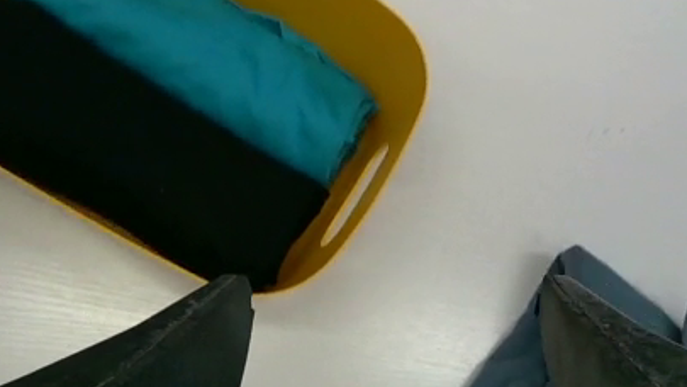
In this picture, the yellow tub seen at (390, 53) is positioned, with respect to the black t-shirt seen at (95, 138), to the right.
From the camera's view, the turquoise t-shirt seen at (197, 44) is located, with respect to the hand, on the left.
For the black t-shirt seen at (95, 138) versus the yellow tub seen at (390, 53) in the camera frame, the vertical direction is down.
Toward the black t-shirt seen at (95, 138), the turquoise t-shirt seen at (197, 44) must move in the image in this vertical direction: down.
